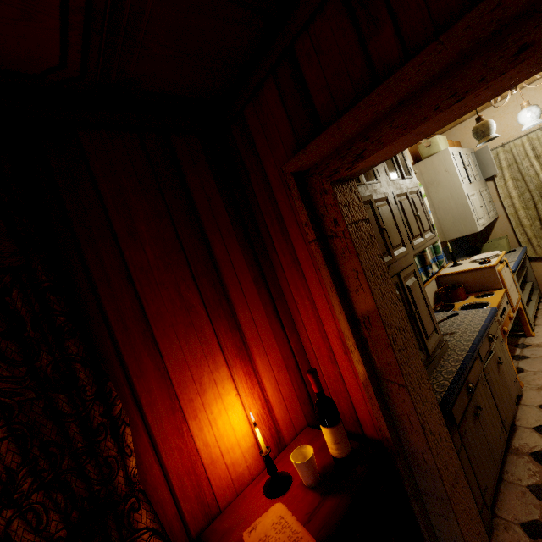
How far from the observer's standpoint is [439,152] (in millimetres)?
3449

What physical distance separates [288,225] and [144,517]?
4.84 feet

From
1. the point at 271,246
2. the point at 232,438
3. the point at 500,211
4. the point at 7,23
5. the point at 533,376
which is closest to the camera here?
the point at 7,23

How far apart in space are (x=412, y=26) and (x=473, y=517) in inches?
88.5

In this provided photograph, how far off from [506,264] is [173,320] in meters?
3.53

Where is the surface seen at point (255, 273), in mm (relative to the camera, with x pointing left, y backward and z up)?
(101, -1747, -14)

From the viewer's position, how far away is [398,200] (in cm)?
211

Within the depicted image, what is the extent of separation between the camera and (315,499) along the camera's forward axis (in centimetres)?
118

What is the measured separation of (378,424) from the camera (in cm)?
141

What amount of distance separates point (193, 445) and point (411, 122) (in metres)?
1.66

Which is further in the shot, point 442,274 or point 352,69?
point 442,274

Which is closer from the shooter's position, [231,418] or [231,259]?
[231,418]

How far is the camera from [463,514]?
1.35 metres

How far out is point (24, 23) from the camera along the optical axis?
0.94 m

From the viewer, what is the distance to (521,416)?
220cm

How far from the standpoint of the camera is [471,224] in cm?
342

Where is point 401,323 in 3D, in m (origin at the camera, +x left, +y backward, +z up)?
(-0.67, -1.39, -0.27)

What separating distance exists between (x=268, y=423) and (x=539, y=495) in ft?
5.53

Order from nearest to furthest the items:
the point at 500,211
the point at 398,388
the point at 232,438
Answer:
1. the point at 398,388
2. the point at 232,438
3. the point at 500,211

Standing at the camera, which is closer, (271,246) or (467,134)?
(271,246)

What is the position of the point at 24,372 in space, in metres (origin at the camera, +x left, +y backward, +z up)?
(0.82, -0.91, -0.34)

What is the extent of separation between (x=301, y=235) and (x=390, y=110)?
752 mm

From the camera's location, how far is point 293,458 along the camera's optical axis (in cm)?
130
